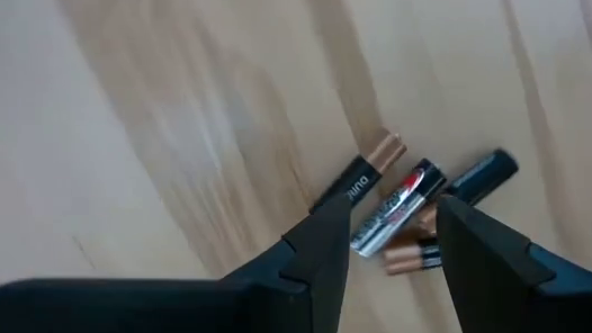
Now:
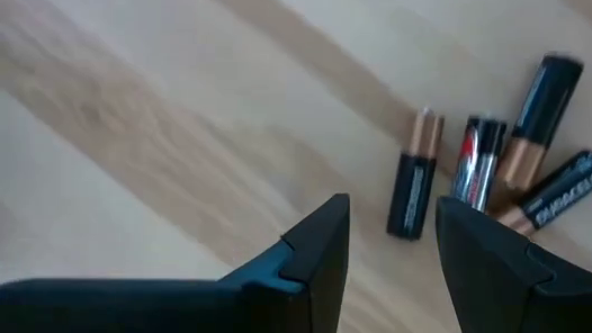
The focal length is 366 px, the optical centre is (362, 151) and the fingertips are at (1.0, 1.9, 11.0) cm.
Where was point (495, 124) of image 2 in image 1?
[440, 175]
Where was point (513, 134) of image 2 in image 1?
[446, 190]
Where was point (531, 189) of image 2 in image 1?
[435, 237]
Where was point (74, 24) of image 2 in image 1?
out of view
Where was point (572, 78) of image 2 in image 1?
[506, 174]
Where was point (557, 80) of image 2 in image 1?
[497, 170]
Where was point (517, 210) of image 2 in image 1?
[416, 248]
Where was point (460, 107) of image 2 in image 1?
[420, 148]
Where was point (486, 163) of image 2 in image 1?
[416, 201]
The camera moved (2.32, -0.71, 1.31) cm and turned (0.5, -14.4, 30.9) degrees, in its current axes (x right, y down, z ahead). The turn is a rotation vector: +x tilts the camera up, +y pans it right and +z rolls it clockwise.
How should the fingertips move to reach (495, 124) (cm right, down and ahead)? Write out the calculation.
Match in image 1: (440, 175)
Lens distortion: small
Without the rotation = (440, 175) rotated by (-0.5, 14.4, -30.9) degrees = (542, 107)
Disparity in x = 542 - 495 = 47 px
Pixels from centre = 542 - 362 = 180 px
Depth = (focal length * move right - pixels from centre * move ahead) / disparity = (366 * 2.32 - 180 * 1.31) / 47 = (849.12 - 235.8) / 47 = 613.32 / 47 = 13.0 cm
Right of the camera = (x - centre x) * depth / focal length = (495 - 362) * 13.0 / 366 = 4.7 cm
Down from the camera = (y - centre y) * depth / focal length = (124 - 151) * 13.0 / 366 = -1.0 cm
From the fingertips = (right, down, depth) - fingertips = (4.7, -1.0, 13.0) - (1.0, 1.9, 11.0) = (3.7, -2.9, 2.0) cm
Between the fingers? no
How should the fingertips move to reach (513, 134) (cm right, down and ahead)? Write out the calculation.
Match in image 1: (446, 190)
Lens distortion: small
Without the rotation = (446, 190) rotated by (-0.5, 14.4, -30.9) degrees = (557, 118)
Disparity in x = 557 - 513 = 44 px
Pixels from centre = 557 - 362 = 195 px
Depth = (focal length * move right - pixels from centre * move ahead) / disparity = (366 * 2.32 - 195 * 1.31) / 44 = (849.12 - 255.45) / 44 = 593.67 / 44 = 13.5 cm
Right of the camera = (x - centre x) * depth / focal length = (513 - 362) * 13.5 / 366 = 5.6 cm
Down from the camera = (y - centre y) * depth / focal length = (134 - 151) * 13.5 / 366 = -0.6 cm
From the fingertips = (right, down, depth) - fingertips = (5.6, -0.6, 13.5) - (1.0, 1.9, 11.0) = (4.6, -2.5, 2.5) cm
Between the fingers? no
